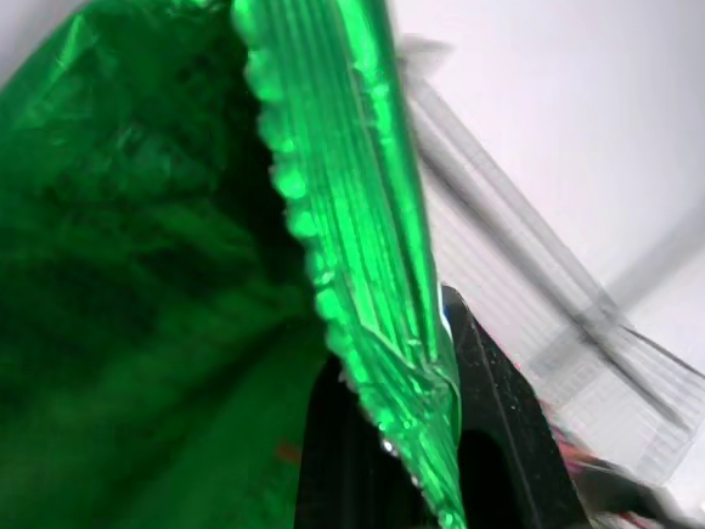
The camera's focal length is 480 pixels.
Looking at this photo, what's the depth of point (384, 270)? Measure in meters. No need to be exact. 0.06
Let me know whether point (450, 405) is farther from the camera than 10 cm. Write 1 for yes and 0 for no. 0
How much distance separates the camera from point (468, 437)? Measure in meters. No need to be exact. 0.06
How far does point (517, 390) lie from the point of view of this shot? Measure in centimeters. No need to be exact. 7
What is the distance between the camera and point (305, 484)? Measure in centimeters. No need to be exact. 6
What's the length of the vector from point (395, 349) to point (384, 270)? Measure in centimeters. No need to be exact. 1
